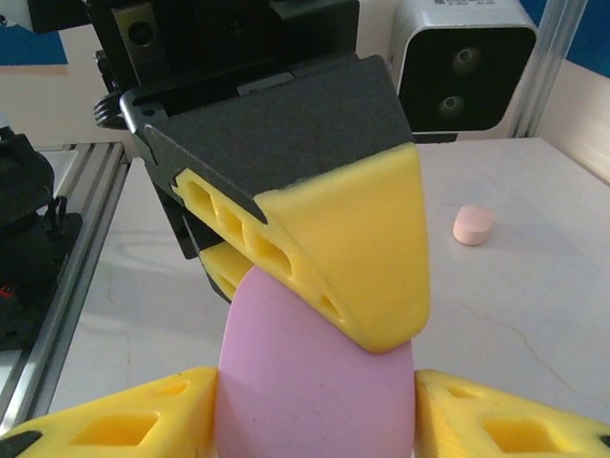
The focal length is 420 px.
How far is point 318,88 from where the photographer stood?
9.7 centimetres

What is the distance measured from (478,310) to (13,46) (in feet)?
2.261

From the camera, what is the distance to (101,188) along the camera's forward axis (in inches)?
22.75

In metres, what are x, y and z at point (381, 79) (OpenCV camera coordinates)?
(0.018, -0.035, 0.099)

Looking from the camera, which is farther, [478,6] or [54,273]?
[54,273]

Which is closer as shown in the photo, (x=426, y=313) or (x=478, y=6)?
(x=426, y=313)

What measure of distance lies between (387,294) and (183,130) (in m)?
0.055

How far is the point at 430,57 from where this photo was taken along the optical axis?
13.2 cm

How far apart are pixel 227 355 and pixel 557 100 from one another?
2.702 feet

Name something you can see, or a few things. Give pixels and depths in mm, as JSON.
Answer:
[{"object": "case", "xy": [315, 410], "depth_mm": 78}]

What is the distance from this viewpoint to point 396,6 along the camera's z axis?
0.453ft

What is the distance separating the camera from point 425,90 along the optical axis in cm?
14.2

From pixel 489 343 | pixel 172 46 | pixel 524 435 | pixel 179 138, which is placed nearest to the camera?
pixel 524 435

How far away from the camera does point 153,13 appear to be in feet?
0.338

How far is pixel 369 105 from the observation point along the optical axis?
0.092 meters

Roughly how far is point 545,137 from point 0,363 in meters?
0.853

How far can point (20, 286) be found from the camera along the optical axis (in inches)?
16.25

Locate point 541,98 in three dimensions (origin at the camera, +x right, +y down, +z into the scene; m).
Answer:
(0.426, -0.235, 0.750)
